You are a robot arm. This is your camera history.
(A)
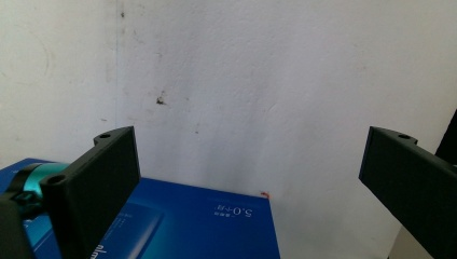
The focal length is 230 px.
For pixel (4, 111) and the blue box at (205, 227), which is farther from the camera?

pixel (4, 111)

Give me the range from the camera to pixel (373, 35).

about 18.7 cm

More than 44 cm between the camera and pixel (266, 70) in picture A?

no

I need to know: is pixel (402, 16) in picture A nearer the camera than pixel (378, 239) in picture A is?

yes

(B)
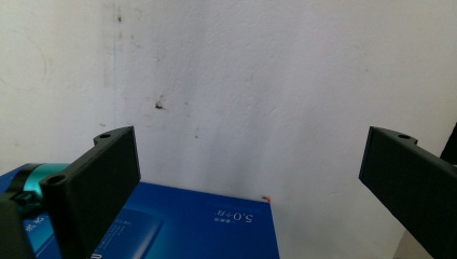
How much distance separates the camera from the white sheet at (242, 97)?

about 20.1 cm

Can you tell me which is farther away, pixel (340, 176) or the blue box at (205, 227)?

pixel (340, 176)

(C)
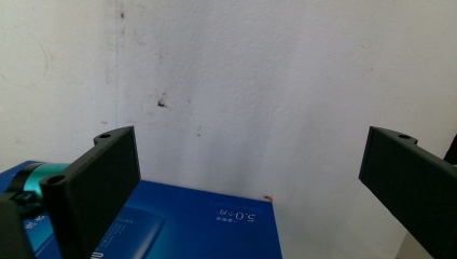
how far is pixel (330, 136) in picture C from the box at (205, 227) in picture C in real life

about 13.1 cm

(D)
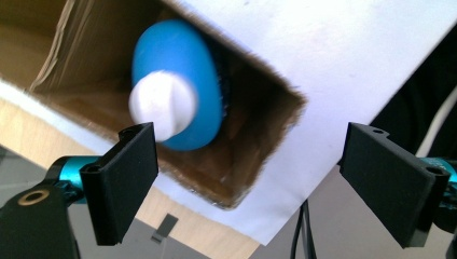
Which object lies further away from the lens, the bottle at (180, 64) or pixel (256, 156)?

pixel (256, 156)

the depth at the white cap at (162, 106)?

about 10.8 cm

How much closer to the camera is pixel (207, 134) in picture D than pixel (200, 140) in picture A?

7.3 cm

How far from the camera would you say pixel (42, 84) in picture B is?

about 20.4 cm

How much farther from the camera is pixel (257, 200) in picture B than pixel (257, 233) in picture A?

4.8 cm

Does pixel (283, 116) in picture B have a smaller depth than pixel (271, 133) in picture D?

no

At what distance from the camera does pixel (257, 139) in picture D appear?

about 20.3 cm

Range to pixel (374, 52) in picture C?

about 18.4 cm

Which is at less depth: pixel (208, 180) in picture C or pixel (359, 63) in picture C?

pixel (359, 63) in picture C

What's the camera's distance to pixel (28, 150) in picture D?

about 35.8 cm

